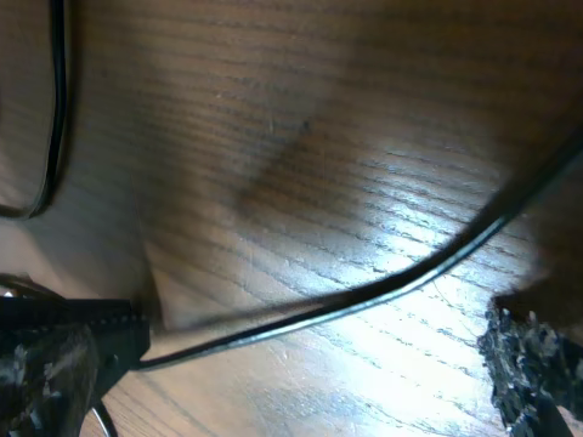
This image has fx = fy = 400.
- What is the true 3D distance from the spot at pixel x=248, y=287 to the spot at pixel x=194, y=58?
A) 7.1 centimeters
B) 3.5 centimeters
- A
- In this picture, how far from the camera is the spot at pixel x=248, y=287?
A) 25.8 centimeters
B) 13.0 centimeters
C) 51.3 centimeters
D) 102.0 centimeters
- B
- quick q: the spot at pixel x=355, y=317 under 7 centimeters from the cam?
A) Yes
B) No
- B
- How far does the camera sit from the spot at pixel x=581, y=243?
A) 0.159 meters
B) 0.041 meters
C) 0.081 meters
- C
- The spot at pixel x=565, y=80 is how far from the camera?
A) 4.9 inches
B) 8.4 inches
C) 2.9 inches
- C
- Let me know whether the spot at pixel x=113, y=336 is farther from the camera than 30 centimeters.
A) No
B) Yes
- A
